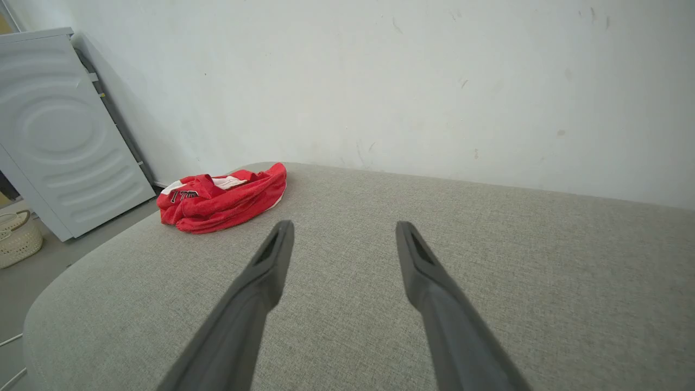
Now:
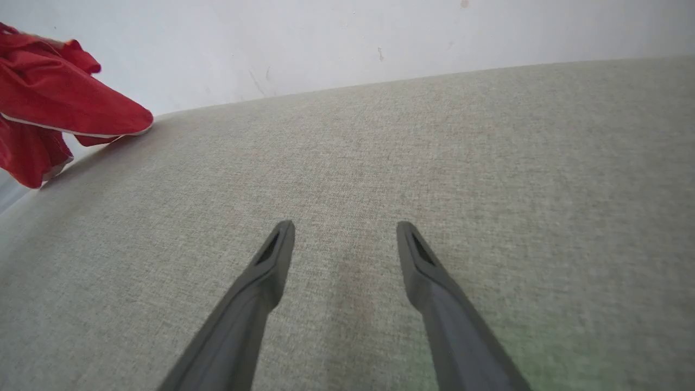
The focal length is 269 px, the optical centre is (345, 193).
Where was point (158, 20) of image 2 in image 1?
[294, 90]
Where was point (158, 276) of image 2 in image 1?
[345, 325]
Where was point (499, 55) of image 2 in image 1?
[587, 178]
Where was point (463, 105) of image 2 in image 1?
[567, 239]
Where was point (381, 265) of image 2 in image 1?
[521, 362]
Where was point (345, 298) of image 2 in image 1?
hidden
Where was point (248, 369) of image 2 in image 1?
on the gripper
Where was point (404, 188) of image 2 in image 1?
[530, 305]
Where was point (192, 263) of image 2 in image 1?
[371, 322]
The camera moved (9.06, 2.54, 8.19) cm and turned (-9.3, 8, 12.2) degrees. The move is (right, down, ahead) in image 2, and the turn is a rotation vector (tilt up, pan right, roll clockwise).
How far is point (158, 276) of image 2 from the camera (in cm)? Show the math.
In image 1: (345, 325)
Lens distortion: small
Without the rotation = (345, 325) rotated by (9.3, -8, -12.2) degrees = (331, 276)
Shift in x = 331 - 158 = 173 px
Pixels from centre = 331 - 345 = -14 px
Depth = (focal length * move right - pixels from centre * move ahead) / shift = (269 * 9.06 - (-14) * 8.19) / 173 = (2437.14 - (-114.66)) / 173 = 2551.8 / 173 = 14.8 cm
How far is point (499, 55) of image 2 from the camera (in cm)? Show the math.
In image 1: (587, 178)
Lens distortion: too large to triangulate
Estimated depth ≈ 37.7 cm
